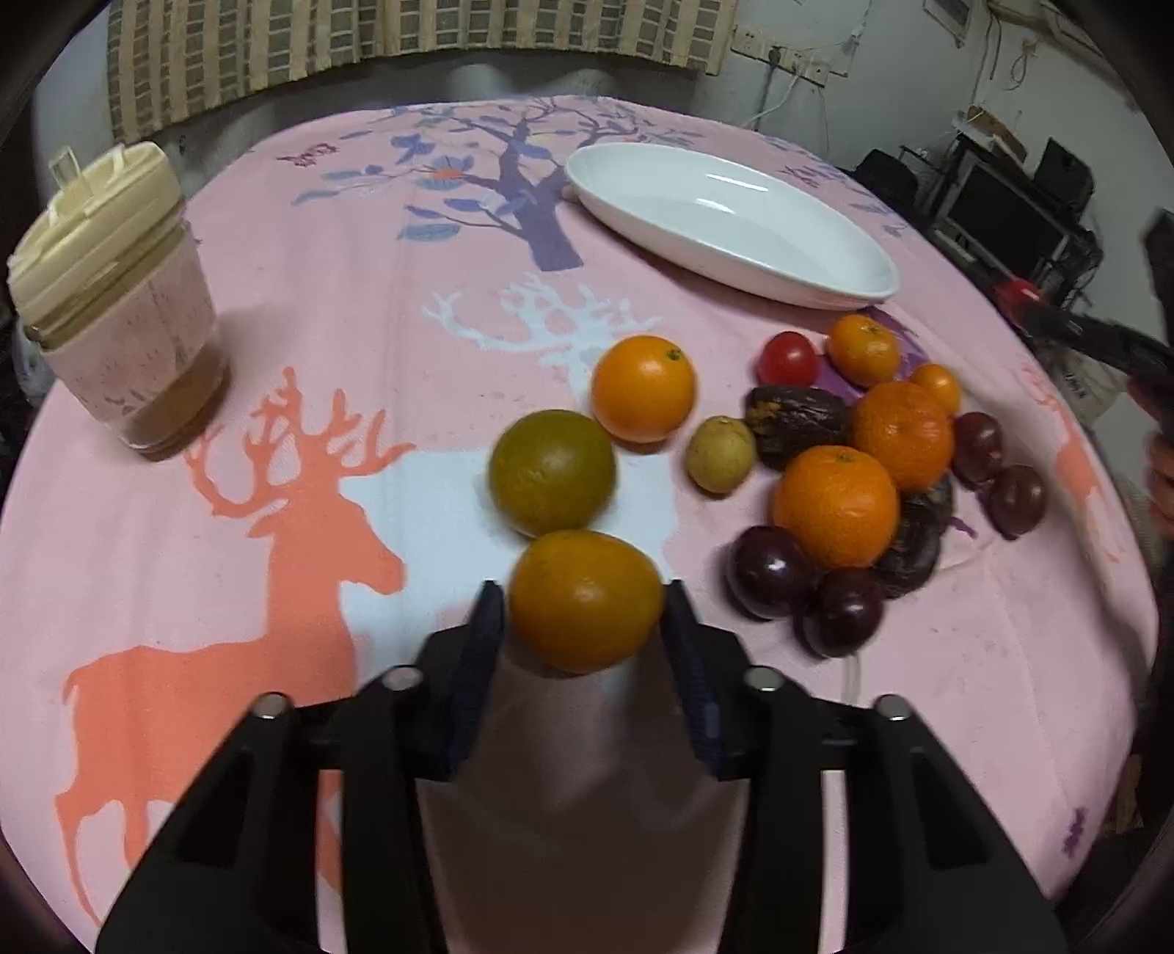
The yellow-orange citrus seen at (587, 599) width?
3.6 cm
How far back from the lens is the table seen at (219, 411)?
14.6 cm
